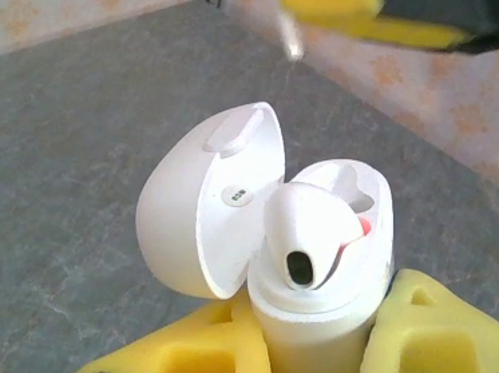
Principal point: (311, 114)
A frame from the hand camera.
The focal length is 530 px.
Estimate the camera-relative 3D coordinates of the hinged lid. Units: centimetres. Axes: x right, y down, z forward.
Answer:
-1.5, 1.5, 7.2
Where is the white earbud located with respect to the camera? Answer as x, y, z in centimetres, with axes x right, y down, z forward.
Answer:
0.0, 1.5, 7.3
